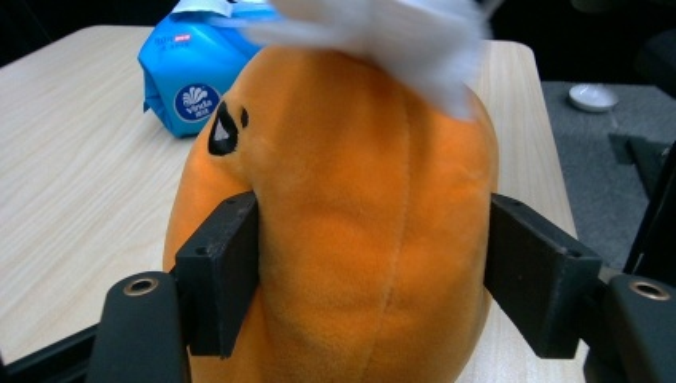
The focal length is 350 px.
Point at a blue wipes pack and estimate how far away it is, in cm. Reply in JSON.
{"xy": [195, 53], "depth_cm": 24.5}
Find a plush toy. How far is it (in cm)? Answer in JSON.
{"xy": [348, 131], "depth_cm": 8.2}
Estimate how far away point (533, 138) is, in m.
0.255
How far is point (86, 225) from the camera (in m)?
0.224
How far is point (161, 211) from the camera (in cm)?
22.8
